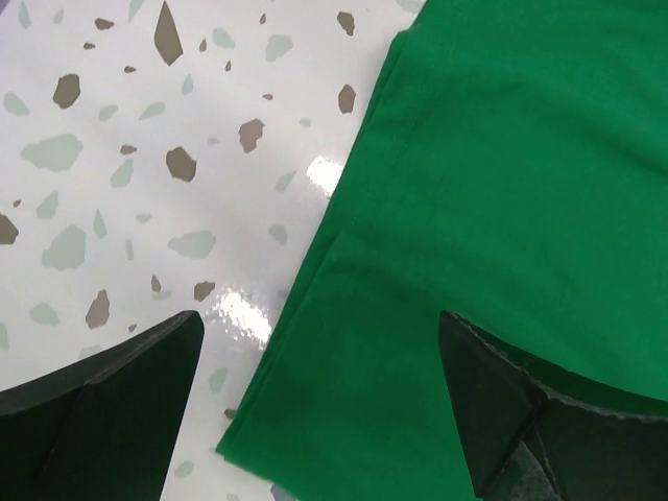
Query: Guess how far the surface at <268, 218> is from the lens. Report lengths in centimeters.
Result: 20 cm.
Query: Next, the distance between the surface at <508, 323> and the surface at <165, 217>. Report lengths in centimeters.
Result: 17 cm.
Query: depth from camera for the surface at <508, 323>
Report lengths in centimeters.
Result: 18 cm.
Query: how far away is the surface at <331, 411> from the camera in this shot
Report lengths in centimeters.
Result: 19 cm.
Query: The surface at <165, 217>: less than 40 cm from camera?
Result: Yep.
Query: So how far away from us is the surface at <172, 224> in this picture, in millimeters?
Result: 205 mm.
